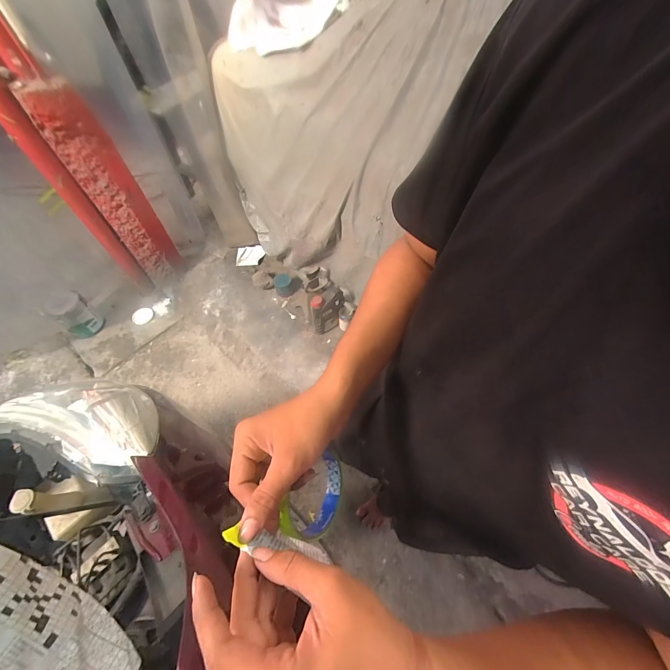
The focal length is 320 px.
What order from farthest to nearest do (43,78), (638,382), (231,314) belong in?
(231,314) > (43,78) > (638,382)

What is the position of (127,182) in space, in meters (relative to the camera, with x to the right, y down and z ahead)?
(-0.886, -0.650, 1.366)

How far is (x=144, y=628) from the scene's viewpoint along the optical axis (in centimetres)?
50.6

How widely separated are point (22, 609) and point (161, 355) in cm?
155.6

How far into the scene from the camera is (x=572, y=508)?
213mm

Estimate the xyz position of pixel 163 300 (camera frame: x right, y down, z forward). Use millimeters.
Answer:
(-990, -198, 1848)

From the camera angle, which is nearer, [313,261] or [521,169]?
[521,169]

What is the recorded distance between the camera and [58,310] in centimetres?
156.7

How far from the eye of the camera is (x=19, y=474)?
76.4 cm

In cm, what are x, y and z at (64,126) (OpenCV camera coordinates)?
(-94.0, -72.2, 110.8)

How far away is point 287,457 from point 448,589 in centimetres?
129.4

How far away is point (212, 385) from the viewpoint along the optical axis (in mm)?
1550

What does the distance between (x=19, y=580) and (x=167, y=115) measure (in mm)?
1965

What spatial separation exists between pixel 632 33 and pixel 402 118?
0.960 meters

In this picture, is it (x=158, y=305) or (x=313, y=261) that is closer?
(x=313, y=261)

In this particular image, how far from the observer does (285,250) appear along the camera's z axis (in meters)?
1.618

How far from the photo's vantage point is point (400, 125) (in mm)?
968

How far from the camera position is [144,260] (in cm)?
165.2

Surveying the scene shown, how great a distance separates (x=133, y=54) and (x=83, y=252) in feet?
2.983

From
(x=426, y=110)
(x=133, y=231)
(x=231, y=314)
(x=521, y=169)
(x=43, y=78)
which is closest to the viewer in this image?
(x=521, y=169)

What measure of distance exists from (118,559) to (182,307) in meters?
1.376

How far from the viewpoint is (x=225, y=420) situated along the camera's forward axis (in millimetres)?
1451

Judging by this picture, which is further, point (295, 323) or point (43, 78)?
point (295, 323)
